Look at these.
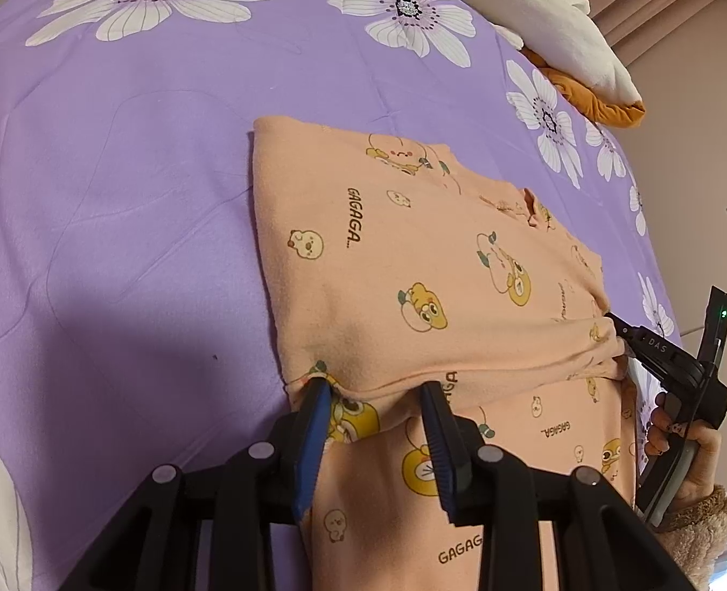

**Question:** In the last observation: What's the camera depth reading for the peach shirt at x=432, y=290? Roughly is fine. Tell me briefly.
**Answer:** Around 137 mm.

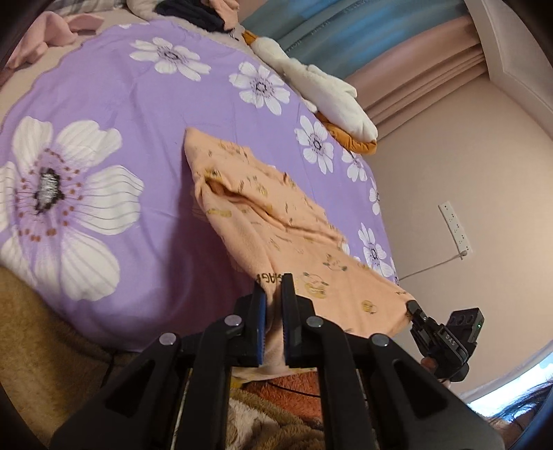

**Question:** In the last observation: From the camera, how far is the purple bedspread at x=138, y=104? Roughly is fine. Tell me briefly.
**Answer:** 238 mm or so.

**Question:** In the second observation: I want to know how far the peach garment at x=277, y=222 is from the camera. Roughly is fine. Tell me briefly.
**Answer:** 228 mm.

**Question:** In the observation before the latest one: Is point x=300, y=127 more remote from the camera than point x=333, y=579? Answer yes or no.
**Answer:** Yes.

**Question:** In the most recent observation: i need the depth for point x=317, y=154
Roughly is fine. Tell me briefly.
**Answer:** Looks like 719 mm.

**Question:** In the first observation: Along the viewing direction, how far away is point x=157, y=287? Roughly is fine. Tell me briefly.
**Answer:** Its depth is about 95 mm.

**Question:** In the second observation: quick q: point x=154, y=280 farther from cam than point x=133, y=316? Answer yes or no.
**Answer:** Yes.

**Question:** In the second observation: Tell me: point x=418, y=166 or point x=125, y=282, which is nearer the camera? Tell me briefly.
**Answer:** Point x=125, y=282.

